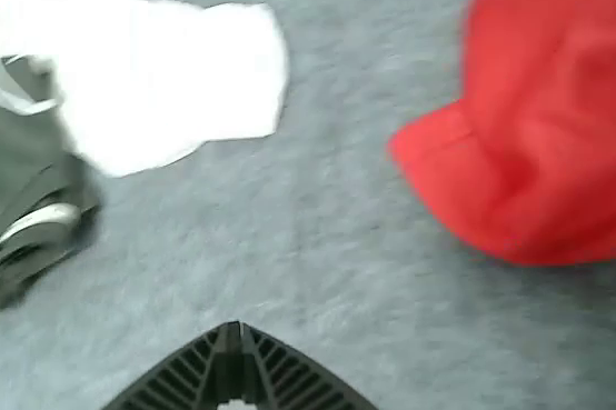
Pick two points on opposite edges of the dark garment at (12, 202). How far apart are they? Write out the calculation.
Actual size ≈ 18.1 cm
Opposite edges: (10, 56), (14, 300)
Size in the image = √((14 - 10)² + (300 - 56)²) = 244 px
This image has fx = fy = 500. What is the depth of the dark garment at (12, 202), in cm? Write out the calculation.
Distance = focal length · actual size / size in the image = 500 · 18.1 / 244 = 37.1 cm
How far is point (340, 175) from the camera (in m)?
0.30
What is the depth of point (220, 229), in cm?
31.7
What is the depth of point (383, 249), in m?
0.28
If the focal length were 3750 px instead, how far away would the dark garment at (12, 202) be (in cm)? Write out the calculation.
Distance = focal length · actual size / size in the image = 3750 · 18.1 / 244 = 278.2 cm
